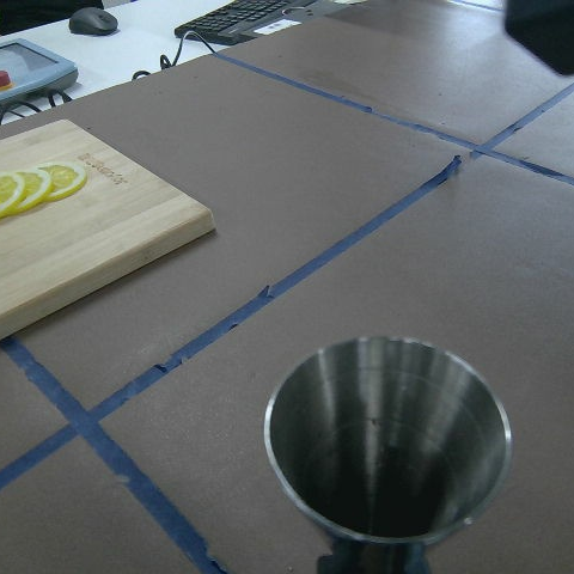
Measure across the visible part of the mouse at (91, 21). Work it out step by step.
Actual size ≈ 9.3 cm
Endpoints: (69, 21), (116, 21)
Apparent size = 116 − 69 = 47 px
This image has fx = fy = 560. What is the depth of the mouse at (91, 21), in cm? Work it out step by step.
Distance from the camera = focal length × actual size / apparent size = 560 × 9.3 / 47 = 110.8 cm
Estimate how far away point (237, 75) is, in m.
0.65
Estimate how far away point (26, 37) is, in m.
1.10
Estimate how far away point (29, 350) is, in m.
0.33
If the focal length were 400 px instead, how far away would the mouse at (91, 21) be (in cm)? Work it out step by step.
Distance from the camera = focal length × actual size / apparent size = 400 × 9.3 / 47 = 79.1 cm
